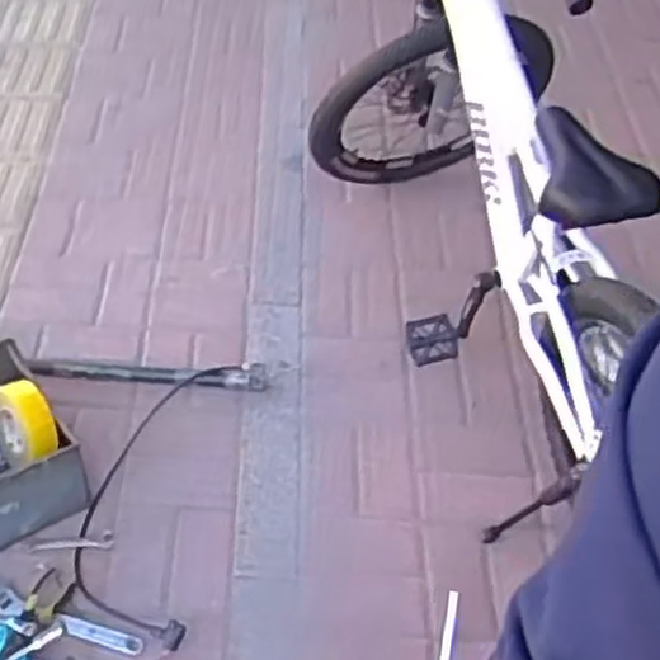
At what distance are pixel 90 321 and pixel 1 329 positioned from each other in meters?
0.176

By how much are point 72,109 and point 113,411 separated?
3.181 feet

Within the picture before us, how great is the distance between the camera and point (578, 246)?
136.2 cm

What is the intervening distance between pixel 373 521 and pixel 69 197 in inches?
40.92

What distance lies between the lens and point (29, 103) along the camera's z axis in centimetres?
222.6

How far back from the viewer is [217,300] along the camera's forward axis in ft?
6.205

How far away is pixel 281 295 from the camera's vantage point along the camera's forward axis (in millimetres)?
1849

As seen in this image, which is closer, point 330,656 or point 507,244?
point 330,656

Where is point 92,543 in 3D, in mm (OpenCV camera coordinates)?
(-383, 345, 1448)

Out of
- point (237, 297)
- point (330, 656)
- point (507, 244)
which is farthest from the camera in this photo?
point (237, 297)

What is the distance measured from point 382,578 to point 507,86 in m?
0.783

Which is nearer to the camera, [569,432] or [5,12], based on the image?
[569,432]

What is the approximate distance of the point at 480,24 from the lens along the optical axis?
4.871ft

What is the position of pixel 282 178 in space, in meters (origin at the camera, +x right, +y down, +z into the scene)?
(-0.110, -0.342, 2.086)

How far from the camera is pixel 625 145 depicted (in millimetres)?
2255

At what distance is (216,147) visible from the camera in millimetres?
2169

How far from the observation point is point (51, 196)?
2.043 metres

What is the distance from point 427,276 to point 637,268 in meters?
0.480

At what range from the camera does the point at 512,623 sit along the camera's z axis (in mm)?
357

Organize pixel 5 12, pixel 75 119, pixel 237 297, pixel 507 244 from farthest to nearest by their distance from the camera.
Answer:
pixel 5 12, pixel 75 119, pixel 237 297, pixel 507 244

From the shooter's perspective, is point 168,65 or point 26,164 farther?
point 168,65

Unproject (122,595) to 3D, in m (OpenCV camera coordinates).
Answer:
(-0.321, 0.412, 1.395)

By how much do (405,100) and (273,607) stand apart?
1.045m
